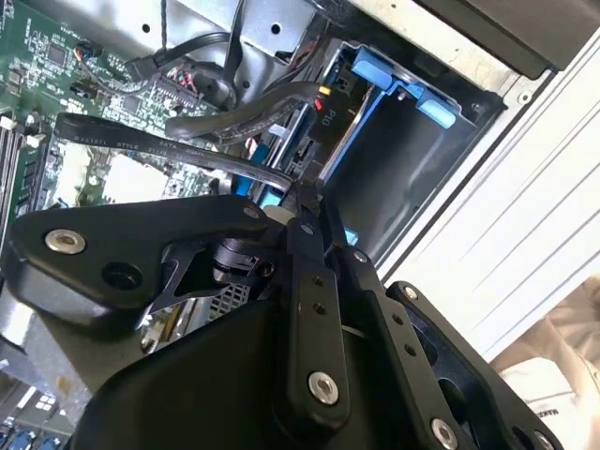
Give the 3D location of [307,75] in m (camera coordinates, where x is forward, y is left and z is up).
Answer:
(0.195, -0.005, 0.078)

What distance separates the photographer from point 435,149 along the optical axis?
19.1 centimetres

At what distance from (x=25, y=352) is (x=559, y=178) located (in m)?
0.395

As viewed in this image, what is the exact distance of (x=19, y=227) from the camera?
6.7cm

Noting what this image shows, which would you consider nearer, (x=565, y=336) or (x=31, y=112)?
(x=31, y=112)

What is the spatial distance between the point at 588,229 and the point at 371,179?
26.4 cm

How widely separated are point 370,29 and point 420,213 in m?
0.082

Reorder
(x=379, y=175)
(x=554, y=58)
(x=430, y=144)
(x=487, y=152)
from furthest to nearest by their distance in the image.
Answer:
(x=379, y=175) → (x=430, y=144) → (x=487, y=152) → (x=554, y=58)

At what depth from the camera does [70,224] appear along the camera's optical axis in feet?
0.240

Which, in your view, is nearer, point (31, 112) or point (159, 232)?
point (159, 232)

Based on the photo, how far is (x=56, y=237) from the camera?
0.069 meters

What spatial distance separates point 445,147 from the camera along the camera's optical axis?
0.597ft

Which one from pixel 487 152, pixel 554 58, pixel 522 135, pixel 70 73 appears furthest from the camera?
pixel 522 135

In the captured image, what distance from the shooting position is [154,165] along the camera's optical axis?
1.012 ft

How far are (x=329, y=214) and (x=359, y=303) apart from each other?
0.049 m

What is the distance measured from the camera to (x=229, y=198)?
0.362 feet

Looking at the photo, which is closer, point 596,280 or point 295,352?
point 295,352

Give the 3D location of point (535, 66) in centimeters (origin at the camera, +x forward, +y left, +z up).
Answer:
(13.4, -8.6, 5.8)

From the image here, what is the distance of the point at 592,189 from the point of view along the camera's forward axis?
0.337 m

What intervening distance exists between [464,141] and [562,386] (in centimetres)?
57.6

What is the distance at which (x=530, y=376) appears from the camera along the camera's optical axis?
0.589m

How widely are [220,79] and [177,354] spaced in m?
0.247

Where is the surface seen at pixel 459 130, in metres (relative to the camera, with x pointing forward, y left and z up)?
(0.171, -0.074, 0.043)
